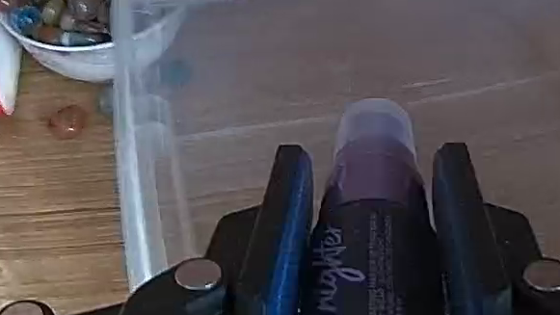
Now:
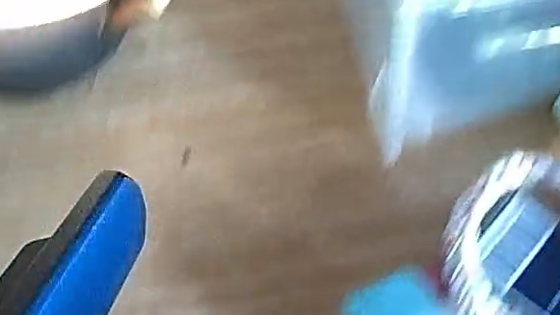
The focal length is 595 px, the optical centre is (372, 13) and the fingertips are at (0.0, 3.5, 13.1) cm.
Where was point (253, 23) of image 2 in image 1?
[86, 277]
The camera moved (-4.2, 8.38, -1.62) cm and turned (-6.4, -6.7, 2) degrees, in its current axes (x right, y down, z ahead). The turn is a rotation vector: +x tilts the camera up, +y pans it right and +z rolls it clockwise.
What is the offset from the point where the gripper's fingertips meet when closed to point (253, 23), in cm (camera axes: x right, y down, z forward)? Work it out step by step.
In image 1: (86, 277)
Lens distortion: too large to triangulate
Depth by eye ≈ 24.3 cm
Right of the camera = (x − centre x) × depth ÷ focal length = (253 − 372) × 24.3 ÷ 595 = -4.9 cm
Down from the camera = (y − centre y) × depth ÷ focal length = (23 − 13) × 24.3 ÷ 595 = 0.4 cm
Offset = (right, down, depth) − fingertips = (-4.9, 0.4, 24.3) − (0.0, 3.5, 13.1) = (-4.9, -3.1, 11.2) cm
Is that point where the fingertips would close? no
